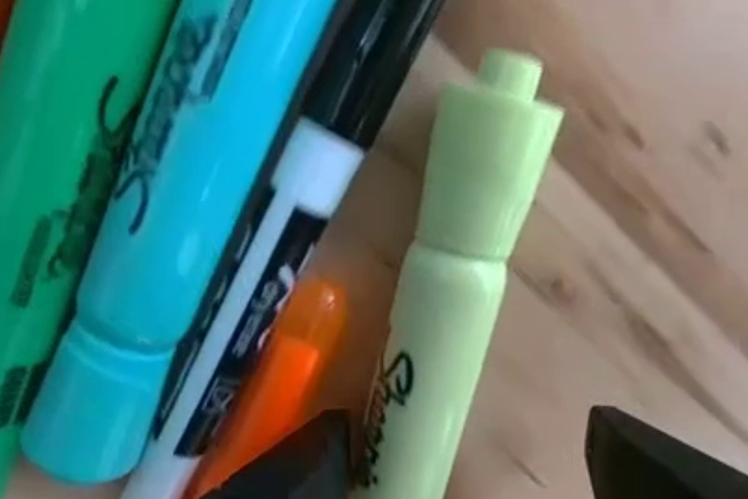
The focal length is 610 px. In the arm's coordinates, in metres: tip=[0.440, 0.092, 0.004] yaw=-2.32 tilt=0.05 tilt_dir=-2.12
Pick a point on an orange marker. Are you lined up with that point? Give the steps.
Orange marker: pixel (309, 324)
Where the gripper would land: (469, 408)
Gap right in the picture ≈ -0.029 m
Gap up in the picture ≈ 0.021 m
Picture right, in the arm's axes = (cos(yaw), sin(yaw)) = (cos(-2.32), sin(-2.32)) = (-0.681, -0.732)
Picture up, in the arm's axes = (-sin(yaw), cos(yaw)) = (0.732, -0.681)
Move = gap right × picture right + gap up × picture up = -0.029 × (-0.681, -0.732) + 0.021 × (0.732, -0.681) = (0.035, 0.007) m
Goal = tip + move = (0.440, 0.092) + (0.035, 0.007) = (0.475, 0.099) m
Distance to move = √(0.035² + 0.007²) = 0.036 m
Lined up (within 0.02 m)? 0.036 ≥ 0.02, so no
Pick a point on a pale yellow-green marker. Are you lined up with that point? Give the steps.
Pale yellow-green marker: pixel (495, 129)
Where the gripper would land: (469, 408)
Gap right in the picture ≈ 0.000 m
Gap up in the picture ≈ 0.052 m
Picture right, in the arm's axes = (cos(yaw), sin(yaw)) = (cos(-2.32), sin(-2.32)) = (-0.681, -0.732)
Picture up, in the arm's axes = (-sin(yaw), cos(yaw)) = (0.732, -0.681)
Move = gap right × picture right + gap up × picture up = 0.000 × (-0.681, -0.732) + 0.052 × (0.732, -0.681) = (0.038, -0.035) m
Goal = tip + move = (0.440, 0.092) + (0.038, -0.035) = (0.478, 0.057) m
Distance to move = √(0.038² + (-0.035)²) = 0.052 m
Lined up (within 0.02 m)? 0.052 ≥ 0.02, so no
